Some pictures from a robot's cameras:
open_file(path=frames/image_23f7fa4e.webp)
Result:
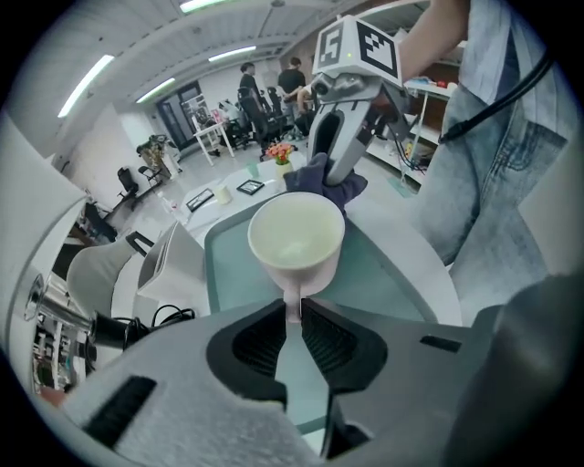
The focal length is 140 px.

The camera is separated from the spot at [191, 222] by 71.5 cm.
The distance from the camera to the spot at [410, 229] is 19.8 cm.
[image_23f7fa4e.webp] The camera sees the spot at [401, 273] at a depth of 15.9 cm.
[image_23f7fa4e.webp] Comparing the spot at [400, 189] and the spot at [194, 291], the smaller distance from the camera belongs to the spot at [194, 291].
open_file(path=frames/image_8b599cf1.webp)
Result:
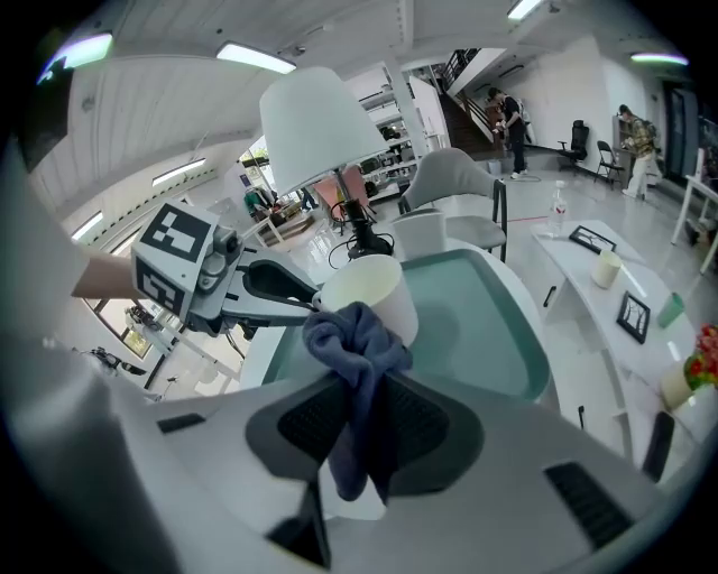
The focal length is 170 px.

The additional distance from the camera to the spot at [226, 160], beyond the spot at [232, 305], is 285.6 cm.
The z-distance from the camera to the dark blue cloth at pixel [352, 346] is 10.6 cm.
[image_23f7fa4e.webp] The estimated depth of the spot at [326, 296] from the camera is 16.2 cm.
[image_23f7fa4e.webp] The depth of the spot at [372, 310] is 14.1 cm.
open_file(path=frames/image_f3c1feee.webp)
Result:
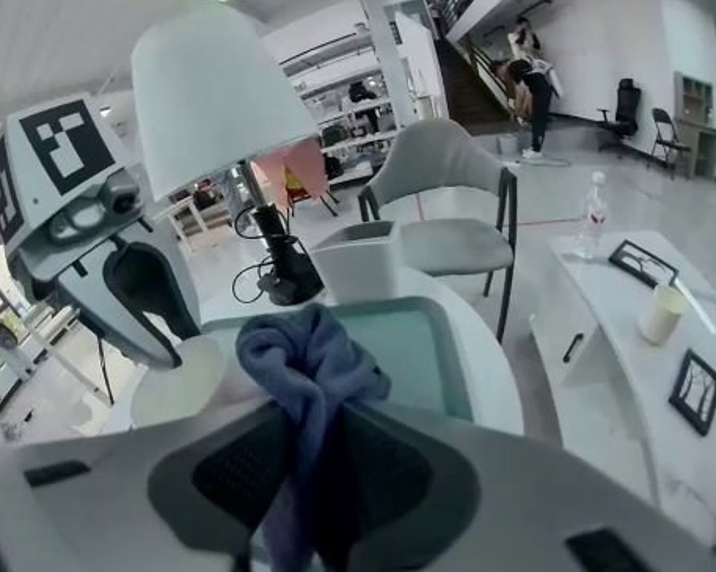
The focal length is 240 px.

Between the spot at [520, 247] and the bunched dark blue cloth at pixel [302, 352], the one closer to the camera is the bunched dark blue cloth at pixel [302, 352].
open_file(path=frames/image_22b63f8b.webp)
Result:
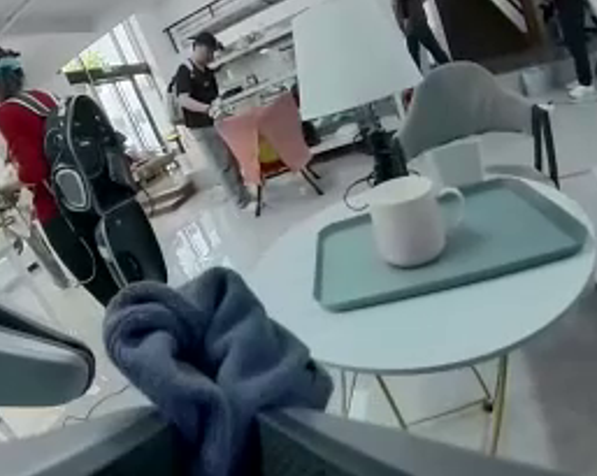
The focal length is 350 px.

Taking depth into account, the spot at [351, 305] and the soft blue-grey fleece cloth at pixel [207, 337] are 32.4 cm apart.
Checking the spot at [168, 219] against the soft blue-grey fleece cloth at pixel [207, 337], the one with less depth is the soft blue-grey fleece cloth at pixel [207, 337].
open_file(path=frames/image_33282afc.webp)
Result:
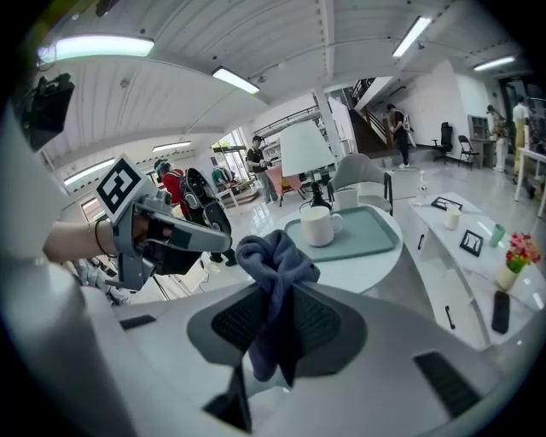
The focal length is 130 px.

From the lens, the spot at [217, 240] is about 14.6 cm away.
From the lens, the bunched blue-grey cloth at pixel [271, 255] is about 10.8 cm away.
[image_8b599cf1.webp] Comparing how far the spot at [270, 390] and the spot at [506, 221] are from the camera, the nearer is the spot at [270, 390].
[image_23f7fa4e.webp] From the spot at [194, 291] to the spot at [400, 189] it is 174.6 cm.
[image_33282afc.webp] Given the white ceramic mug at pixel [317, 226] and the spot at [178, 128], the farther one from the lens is the spot at [178, 128].
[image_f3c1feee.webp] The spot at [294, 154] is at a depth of 192.4 cm.
